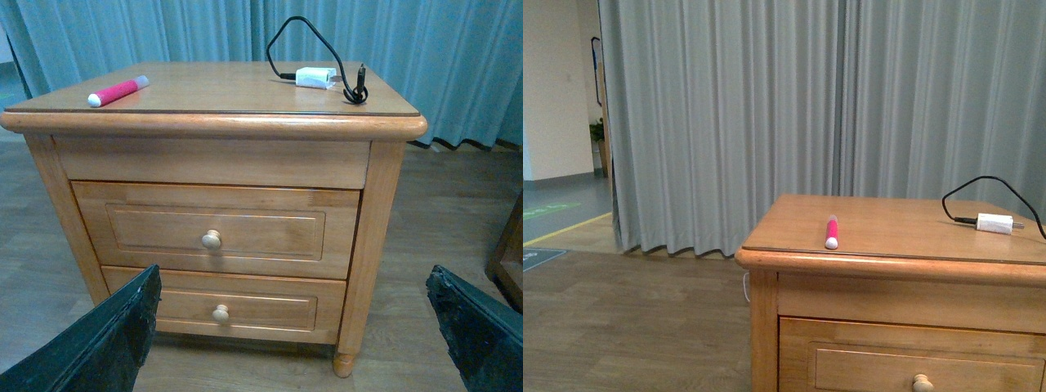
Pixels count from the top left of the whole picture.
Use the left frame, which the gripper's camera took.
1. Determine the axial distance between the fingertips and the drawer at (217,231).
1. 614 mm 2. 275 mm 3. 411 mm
2. 275 mm
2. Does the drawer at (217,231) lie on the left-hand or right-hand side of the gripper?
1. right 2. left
2. left
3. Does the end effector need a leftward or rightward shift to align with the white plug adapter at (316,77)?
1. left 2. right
2. right
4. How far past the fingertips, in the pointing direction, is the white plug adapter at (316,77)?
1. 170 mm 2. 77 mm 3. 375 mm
3. 375 mm
